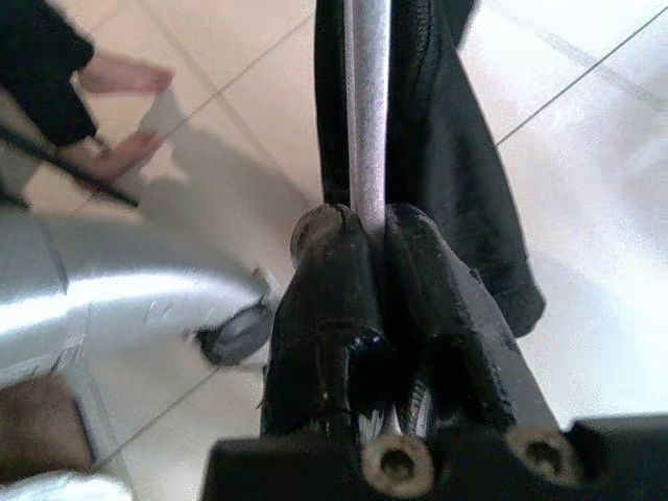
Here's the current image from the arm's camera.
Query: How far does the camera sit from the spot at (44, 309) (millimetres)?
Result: 221 millimetres
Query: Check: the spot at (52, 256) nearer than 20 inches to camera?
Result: yes
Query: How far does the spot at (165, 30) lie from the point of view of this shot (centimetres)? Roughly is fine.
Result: 111 centimetres
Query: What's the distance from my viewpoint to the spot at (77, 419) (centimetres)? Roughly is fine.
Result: 80 centimetres
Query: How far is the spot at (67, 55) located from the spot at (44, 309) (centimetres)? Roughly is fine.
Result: 78 centimetres
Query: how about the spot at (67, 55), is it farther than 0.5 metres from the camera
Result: yes
